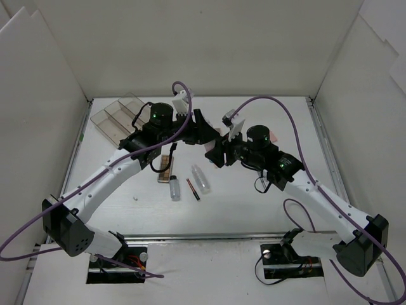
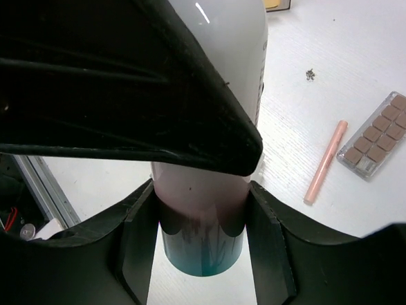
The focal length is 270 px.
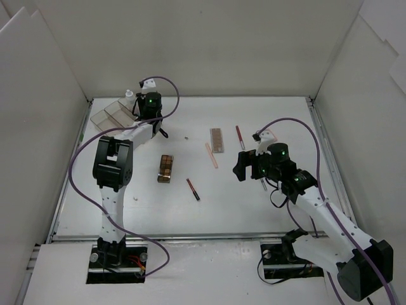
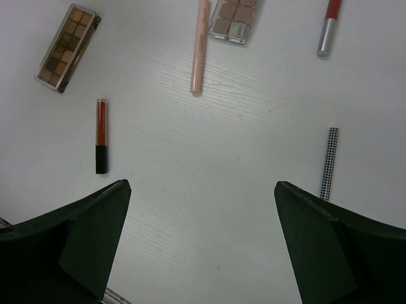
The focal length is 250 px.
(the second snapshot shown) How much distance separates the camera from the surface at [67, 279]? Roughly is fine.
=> 5 cm
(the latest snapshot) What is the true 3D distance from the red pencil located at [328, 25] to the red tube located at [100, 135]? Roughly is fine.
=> 31 cm
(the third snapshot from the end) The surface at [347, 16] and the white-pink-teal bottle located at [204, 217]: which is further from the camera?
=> the surface at [347, 16]
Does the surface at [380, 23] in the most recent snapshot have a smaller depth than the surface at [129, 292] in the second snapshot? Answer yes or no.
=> no
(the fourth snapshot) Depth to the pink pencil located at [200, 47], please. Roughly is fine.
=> 32 cm
